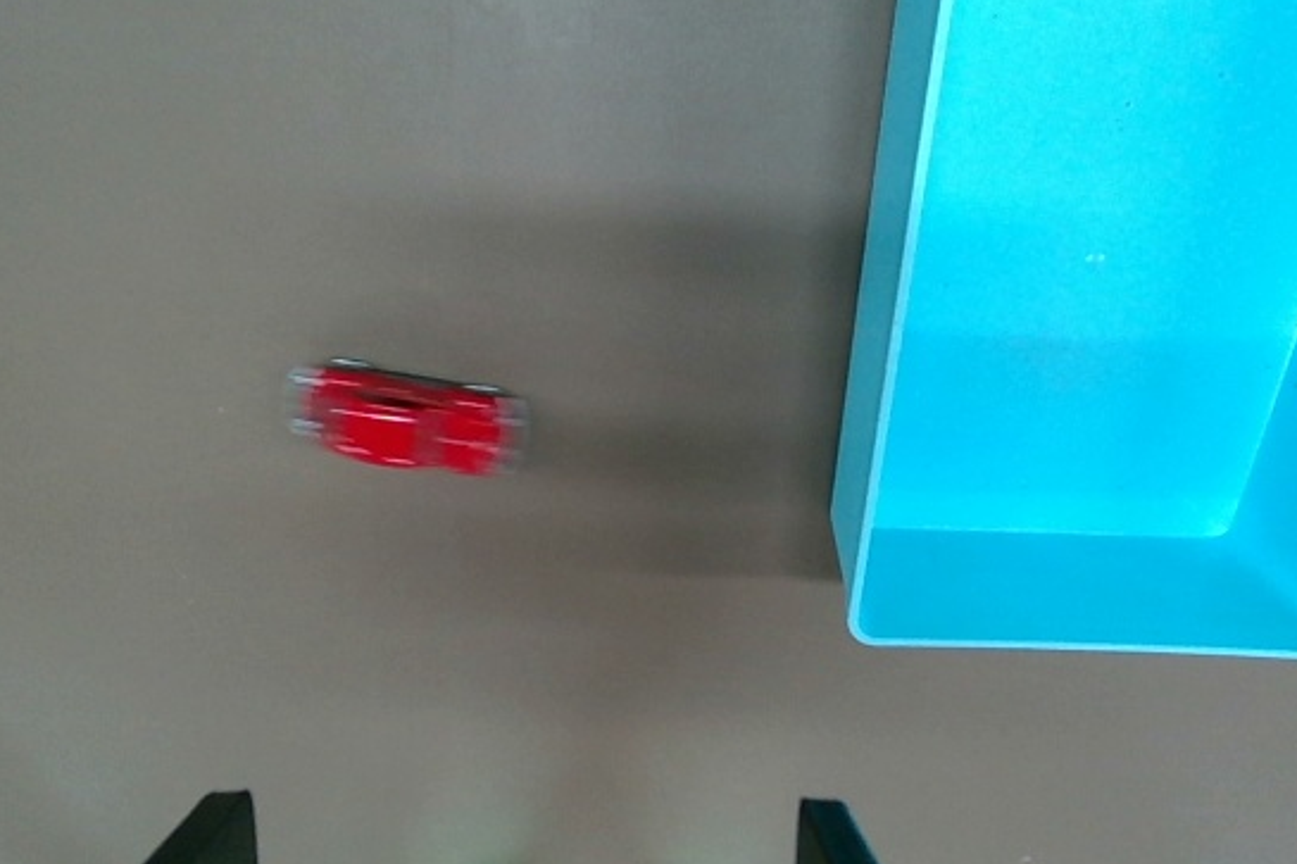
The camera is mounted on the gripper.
Input: To push the red beetle toy off the nearer of the photo's left and right edges, which side of it do I poke, left or right?
Output: Right
Input: Suppose you trimmed away the right half of the picture. Would most of the red beetle toy remain?
Output: Yes
